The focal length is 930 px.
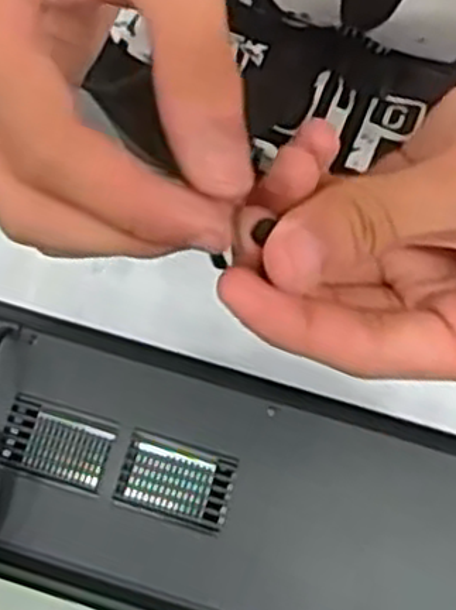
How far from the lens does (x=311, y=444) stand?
0.497 metres

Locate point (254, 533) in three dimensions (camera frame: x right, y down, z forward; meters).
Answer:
(0.014, 0.117, 0.480)

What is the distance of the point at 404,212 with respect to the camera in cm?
22.2

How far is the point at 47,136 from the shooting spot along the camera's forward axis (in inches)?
7.78

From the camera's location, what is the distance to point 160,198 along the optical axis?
0.202 metres

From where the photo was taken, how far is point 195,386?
0.507 metres

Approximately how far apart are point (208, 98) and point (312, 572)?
1.051 feet

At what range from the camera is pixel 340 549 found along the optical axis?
1.561ft

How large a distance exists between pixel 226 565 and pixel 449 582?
0.112 m

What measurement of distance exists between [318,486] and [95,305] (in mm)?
273

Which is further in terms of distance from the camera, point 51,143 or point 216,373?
point 216,373

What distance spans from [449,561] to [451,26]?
28.4cm

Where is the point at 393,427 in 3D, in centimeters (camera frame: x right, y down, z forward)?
(8.9, 6.6, 50.5)

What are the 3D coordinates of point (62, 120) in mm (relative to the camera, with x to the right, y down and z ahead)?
(-36, -40, 199)

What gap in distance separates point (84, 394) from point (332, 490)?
0.142 m

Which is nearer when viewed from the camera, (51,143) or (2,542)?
(51,143)

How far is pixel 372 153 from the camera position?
1.297 feet

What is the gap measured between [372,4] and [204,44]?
100 mm

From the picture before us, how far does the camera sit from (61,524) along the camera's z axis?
1.598ft

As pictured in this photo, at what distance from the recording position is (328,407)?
1.667 feet
